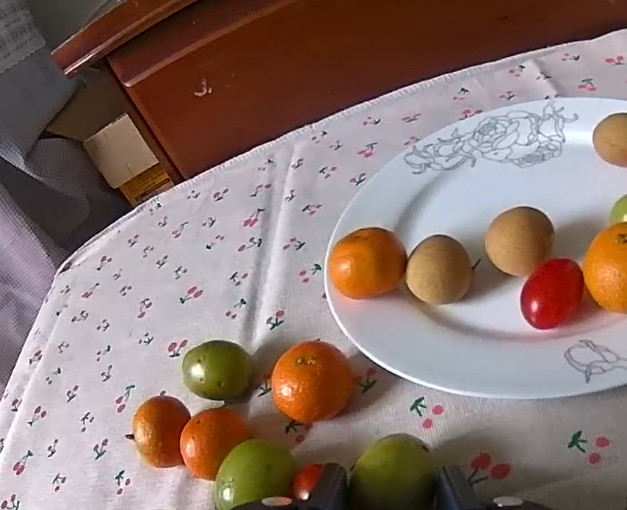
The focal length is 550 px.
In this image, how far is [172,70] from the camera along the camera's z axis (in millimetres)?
405

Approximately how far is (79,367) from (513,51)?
0.378 meters

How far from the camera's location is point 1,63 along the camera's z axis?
56.2 centimetres

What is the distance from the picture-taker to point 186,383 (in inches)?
9.66

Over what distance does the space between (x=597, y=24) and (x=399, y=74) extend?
0.157m

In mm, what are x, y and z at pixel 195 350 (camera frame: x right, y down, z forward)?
(-54, 42, 243)

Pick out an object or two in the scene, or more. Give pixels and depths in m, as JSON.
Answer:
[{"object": "green fruit", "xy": [393, 484], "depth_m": 0.127}, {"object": "plate", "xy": [448, 356], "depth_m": 0.189}]

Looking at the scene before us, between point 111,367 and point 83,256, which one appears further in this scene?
point 83,256

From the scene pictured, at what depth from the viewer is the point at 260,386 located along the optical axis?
238 millimetres

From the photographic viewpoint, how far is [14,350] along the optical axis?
616 mm

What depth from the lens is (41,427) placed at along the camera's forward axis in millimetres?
303

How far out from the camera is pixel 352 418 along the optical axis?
20.2cm

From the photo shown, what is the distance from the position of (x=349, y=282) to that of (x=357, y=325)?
0.059 feet

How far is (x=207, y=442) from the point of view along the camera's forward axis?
199 millimetres

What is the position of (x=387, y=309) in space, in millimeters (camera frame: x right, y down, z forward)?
(30, 22, 222)

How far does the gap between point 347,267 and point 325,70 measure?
0.758ft

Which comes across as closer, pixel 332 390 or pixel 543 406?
pixel 543 406

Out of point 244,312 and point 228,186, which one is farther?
point 228,186
